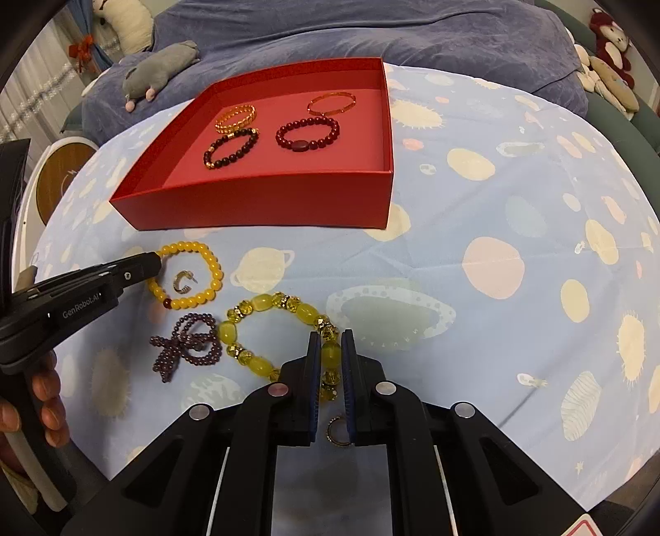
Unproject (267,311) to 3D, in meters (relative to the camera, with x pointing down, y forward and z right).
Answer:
(0.020, 0.150, -0.038)

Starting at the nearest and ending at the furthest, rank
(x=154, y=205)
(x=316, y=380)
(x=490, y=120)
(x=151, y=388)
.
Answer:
1. (x=316, y=380)
2. (x=151, y=388)
3. (x=154, y=205)
4. (x=490, y=120)

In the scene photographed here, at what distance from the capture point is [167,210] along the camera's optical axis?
0.550ft

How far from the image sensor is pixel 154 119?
0.373 meters

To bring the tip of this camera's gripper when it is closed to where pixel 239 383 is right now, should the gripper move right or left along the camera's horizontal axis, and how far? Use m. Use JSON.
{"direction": "left", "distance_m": 0.054}

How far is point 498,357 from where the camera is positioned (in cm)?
11.8

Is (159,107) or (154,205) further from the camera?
(159,107)

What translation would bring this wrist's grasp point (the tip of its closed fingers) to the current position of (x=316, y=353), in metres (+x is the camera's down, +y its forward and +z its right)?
(-0.004, -0.025, -0.007)

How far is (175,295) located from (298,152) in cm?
16.1

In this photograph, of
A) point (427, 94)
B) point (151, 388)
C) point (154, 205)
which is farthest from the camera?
point (427, 94)

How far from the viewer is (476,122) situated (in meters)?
0.218

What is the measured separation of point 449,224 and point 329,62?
10.14 inches

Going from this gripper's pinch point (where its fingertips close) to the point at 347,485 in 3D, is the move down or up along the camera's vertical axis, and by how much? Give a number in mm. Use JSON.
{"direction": "down", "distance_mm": 71}

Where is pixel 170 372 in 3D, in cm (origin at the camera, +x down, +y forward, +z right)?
(6.2, 13.6, -10.6)

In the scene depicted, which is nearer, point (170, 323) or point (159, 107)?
point (170, 323)

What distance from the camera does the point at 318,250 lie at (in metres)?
0.164

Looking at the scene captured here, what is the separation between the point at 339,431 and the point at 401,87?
37.3 centimetres

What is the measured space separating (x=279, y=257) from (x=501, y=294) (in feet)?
0.476

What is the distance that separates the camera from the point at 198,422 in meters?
0.060

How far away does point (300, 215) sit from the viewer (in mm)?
162

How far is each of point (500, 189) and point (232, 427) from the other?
0.234 meters

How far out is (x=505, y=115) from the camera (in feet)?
0.740

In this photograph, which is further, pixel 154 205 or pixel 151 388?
pixel 154 205

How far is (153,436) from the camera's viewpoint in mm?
118

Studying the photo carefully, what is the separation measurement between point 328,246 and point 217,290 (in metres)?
0.080

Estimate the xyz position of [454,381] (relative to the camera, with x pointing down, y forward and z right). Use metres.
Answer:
(0.056, 0.118, 0.066)

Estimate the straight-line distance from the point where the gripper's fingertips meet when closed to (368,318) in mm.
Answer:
26
